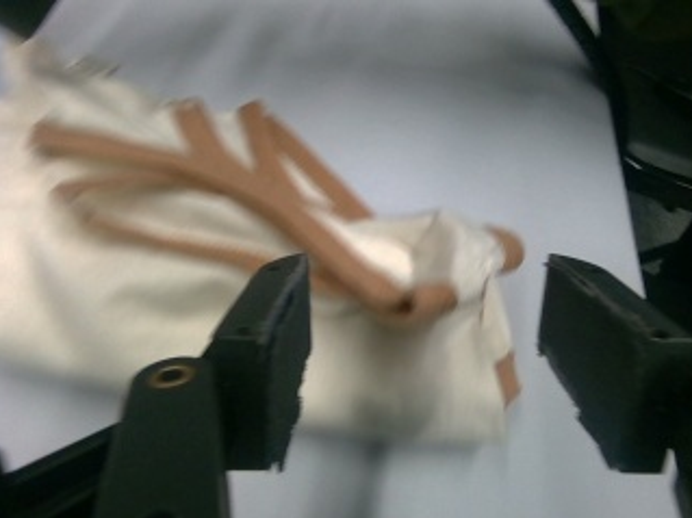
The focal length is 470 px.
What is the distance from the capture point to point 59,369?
0.150m

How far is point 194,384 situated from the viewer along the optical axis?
0.067m

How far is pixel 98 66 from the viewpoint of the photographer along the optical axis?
0.241m

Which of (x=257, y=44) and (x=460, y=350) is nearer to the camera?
(x=460, y=350)

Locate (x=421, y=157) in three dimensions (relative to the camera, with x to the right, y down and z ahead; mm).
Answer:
(37, -50, 228)

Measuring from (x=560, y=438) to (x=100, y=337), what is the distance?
0.516 ft

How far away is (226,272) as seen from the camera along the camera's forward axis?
14.9cm

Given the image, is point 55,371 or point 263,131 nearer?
point 55,371

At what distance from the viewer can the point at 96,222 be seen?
155mm

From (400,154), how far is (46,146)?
5.55 inches

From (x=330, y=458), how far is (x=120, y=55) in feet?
0.726

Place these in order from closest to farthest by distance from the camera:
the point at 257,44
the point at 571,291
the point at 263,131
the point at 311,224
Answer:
the point at 571,291 → the point at 311,224 → the point at 263,131 → the point at 257,44

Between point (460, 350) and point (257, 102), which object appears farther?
point (257, 102)

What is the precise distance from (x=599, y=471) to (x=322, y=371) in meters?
0.105

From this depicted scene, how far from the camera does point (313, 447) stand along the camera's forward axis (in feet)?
0.512

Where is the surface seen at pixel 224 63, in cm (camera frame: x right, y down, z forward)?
(-6.3, -10.2, 25.1)

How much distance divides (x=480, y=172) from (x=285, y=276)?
0.162 m

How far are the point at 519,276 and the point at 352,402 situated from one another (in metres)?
0.093

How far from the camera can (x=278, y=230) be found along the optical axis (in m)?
0.150

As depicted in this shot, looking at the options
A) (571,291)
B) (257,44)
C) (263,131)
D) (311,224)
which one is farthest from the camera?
(257,44)

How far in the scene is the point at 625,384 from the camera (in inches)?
2.73

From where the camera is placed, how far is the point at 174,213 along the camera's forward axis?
0.523 ft

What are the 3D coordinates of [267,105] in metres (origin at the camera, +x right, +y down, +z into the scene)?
(-0.038, -0.076, 0.238)
